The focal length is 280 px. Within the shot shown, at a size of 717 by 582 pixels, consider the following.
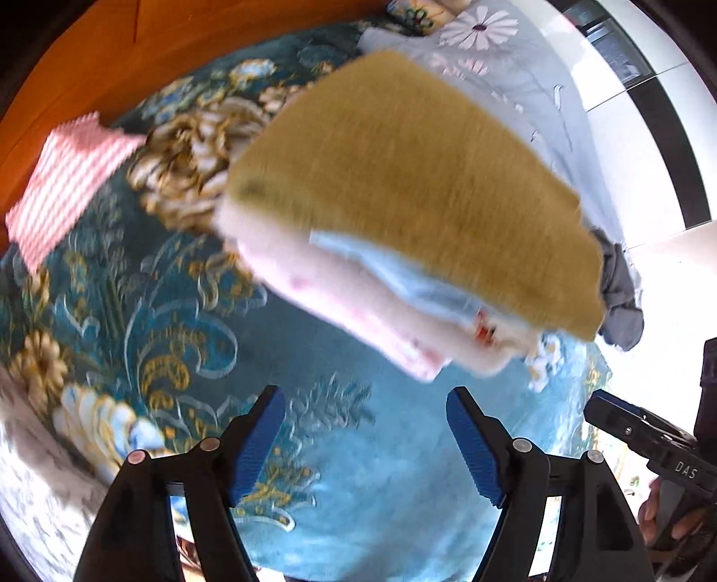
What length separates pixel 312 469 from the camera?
27.4cm

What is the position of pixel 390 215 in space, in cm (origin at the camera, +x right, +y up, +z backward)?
(1.6, 4.6, -13.4)

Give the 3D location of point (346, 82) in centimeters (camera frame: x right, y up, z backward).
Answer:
(-0.9, 15.7, -14.5)

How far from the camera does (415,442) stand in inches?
13.16

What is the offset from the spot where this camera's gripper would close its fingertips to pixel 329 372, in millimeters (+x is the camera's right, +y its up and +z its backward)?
(-33, -39, -173)

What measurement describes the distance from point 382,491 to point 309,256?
0.306m

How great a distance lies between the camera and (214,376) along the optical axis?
0.251m

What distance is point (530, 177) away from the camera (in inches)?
7.67

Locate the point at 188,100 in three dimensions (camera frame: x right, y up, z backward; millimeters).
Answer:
(-262, 318, -272)

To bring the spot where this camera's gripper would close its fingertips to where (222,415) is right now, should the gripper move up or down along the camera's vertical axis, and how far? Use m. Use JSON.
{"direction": "down", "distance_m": 0.079}

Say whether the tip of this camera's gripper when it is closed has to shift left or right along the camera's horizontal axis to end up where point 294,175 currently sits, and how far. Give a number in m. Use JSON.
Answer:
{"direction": "left", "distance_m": 0.031}

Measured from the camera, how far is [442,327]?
0.249 m

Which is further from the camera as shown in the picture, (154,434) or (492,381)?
(492,381)

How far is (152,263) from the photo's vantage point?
0.237 metres

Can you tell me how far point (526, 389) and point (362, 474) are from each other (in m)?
0.358

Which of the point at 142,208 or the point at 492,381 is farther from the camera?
the point at 492,381

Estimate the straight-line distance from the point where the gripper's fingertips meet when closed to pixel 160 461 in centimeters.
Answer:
9.6

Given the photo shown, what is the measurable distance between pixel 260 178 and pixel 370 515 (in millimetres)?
389

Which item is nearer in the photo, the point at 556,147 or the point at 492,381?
the point at 492,381

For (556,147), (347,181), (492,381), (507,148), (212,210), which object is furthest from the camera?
(556,147)

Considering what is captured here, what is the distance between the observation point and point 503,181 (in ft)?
0.564

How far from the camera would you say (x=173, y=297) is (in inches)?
9.63

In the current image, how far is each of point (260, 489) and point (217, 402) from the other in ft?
0.367

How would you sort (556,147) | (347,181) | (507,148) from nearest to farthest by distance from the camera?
(347,181)
(507,148)
(556,147)

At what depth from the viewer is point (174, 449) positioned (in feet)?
0.708

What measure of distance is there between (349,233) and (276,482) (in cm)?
27.9

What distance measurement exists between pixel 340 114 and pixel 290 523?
0.401 m
